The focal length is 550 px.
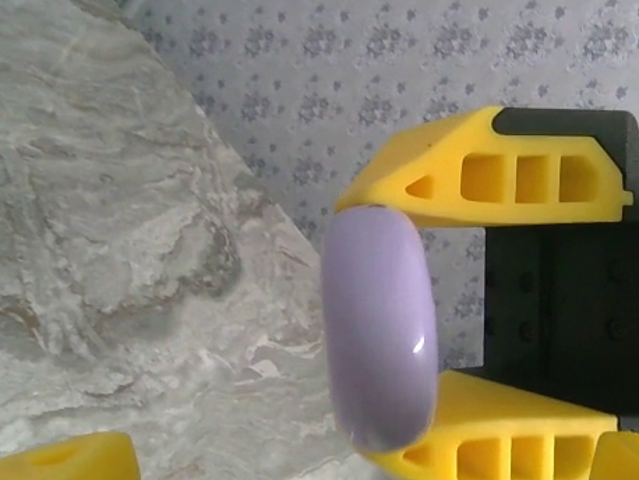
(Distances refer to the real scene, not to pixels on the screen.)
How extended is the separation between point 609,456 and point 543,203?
0.057 m

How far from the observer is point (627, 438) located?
0.268 feet

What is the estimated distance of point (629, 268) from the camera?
0.460ft

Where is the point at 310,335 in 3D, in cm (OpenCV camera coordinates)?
(-1.0, 10.7, 61.4)

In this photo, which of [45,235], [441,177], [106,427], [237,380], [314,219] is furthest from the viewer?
[314,219]

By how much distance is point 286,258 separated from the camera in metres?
0.674

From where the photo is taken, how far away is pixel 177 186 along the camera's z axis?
60.3 centimetres

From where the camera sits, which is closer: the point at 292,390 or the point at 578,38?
the point at 292,390

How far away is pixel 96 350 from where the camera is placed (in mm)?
414

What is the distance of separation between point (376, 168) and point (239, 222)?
531 mm

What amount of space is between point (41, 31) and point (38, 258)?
29.5 cm

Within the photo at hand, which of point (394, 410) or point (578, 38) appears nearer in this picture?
point (394, 410)

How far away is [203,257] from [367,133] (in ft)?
0.983

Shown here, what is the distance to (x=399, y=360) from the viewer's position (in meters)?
0.089

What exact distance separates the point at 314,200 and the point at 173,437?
44.3 centimetres

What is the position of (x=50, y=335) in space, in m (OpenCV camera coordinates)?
(-0.189, 0.068, 0.395)

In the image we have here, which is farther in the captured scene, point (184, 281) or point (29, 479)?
point (184, 281)

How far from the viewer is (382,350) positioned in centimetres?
8.9

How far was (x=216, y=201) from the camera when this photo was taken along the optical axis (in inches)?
25.15

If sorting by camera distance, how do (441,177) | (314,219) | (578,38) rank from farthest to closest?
(314,219) → (578,38) → (441,177)

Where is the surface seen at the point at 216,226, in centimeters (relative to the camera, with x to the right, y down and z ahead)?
(-11.2, -1.4, 60.9)

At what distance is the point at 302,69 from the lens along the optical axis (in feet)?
2.448

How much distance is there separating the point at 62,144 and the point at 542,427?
0.505 meters
